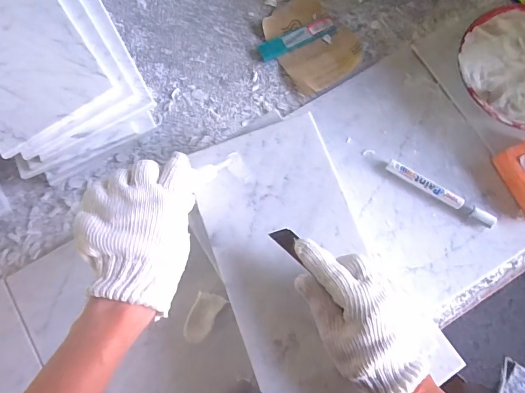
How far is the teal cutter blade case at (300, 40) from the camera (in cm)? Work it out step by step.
Edge pixels: (260, 54), (333, 22)
True size across the line of sight ≈ 11.3 cm
Size in the image = sqrt((333 - 260)^2 + (54 - 22)^2) = 80 px
Focal length ≈ 380 px
Distance from the camera = focal length * true size / size in the image = 380 * 11.3 / 80 = 53.7 cm
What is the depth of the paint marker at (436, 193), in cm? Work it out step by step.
Edge pixels: (387, 163), (494, 224)
True size across the line of sight ≈ 15.5 cm
Size in the image = sqrt((494 - 387)^2 + (224 - 163)^2) = 123 px
Distance from the camera = focal length * true size / size in the image = 380 * 15.5 / 123 = 47.9 cm
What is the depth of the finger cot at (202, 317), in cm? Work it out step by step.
Edge pixels: (214, 293), (190, 343)
True size across the line of sight ≈ 6.5 cm
Size in the image = sqrt((214 - 190)^2 + (343 - 293)^2) = 55 px
Distance from the camera = focal length * true size / size in the image = 380 * 6.5 / 55 = 44.9 cm
